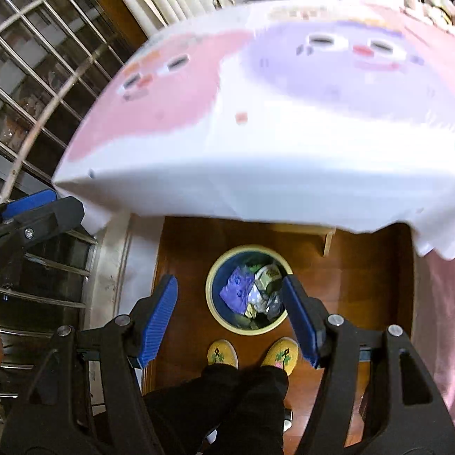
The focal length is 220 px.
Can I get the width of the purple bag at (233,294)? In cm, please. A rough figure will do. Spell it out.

seven centimetres

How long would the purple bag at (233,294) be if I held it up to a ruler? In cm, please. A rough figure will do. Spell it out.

fourteen centimetres

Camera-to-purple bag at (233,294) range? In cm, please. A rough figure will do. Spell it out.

sixty-four centimetres

